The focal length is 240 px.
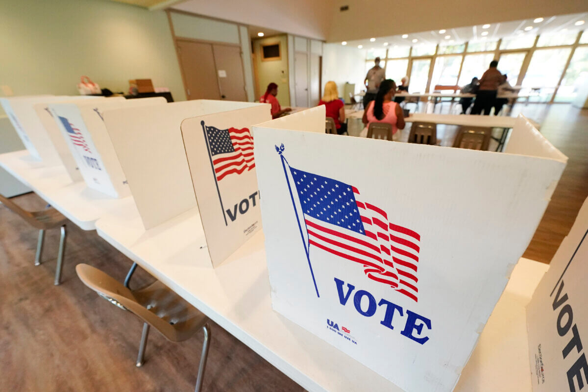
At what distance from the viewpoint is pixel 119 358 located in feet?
4.38

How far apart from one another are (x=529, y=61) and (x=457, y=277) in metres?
13.6

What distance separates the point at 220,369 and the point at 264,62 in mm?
8262

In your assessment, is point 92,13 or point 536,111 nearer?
point 92,13

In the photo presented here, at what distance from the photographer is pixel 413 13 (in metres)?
6.68

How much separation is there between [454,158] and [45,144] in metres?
2.76

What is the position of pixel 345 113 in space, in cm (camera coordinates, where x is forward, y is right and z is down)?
(378, 82, -131)

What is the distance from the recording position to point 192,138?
0.72 m

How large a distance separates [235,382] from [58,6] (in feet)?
16.2

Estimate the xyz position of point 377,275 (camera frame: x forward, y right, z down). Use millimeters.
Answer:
(480, 169, 161)

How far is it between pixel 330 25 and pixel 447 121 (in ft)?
23.2

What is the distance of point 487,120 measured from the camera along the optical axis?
10.0 feet

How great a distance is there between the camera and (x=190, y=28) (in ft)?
15.3

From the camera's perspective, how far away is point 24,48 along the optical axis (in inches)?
119

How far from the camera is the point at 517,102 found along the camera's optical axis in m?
10.3

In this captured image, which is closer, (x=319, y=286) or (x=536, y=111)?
(x=319, y=286)

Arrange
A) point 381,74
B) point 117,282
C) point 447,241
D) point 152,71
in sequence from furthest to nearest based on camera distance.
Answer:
1. point 381,74
2. point 152,71
3. point 117,282
4. point 447,241

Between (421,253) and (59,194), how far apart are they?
2026 mm

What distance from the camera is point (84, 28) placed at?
11.3 feet

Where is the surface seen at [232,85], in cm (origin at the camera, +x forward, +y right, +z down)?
(566, -148, -265)

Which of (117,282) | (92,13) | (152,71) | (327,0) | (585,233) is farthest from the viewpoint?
(327,0)

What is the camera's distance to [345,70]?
10.1m

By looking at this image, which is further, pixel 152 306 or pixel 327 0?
pixel 327 0
